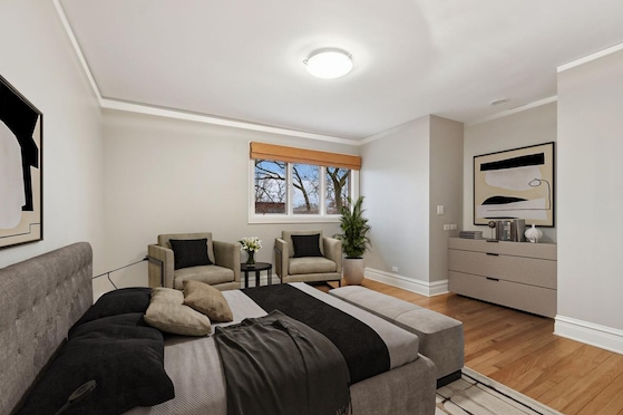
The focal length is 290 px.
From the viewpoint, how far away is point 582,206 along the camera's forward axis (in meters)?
2.58

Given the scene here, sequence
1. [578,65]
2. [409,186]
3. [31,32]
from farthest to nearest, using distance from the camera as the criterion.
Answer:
1. [409,186]
2. [578,65]
3. [31,32]

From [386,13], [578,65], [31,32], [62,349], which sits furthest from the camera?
[578,65]

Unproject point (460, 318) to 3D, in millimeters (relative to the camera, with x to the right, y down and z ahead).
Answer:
(1652, 1227, 3126)

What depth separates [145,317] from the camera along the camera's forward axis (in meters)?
1.55

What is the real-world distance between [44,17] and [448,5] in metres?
2.51

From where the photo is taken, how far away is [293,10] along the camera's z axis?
2.07 metres

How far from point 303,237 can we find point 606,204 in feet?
11.2

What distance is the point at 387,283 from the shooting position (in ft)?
15.4

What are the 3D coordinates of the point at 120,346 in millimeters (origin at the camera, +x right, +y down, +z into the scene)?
(-765, 560, 1172)

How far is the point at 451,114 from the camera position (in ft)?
13.4

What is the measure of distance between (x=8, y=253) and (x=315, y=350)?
145cm

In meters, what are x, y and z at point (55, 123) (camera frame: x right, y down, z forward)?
(-1.68, -0.55, 1.98)

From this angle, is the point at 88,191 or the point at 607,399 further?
the point at 88,191

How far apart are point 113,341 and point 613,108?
3.87m

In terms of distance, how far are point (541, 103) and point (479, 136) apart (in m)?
0.84

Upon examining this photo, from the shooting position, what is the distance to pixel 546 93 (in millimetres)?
3350

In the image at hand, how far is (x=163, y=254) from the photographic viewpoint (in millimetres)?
3236

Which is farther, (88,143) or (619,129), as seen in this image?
(88,143)

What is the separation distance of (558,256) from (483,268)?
1.03 m

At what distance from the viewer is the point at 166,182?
4.01m

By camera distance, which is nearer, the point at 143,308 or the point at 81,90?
the point at 143,308

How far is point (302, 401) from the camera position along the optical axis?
1.18 m
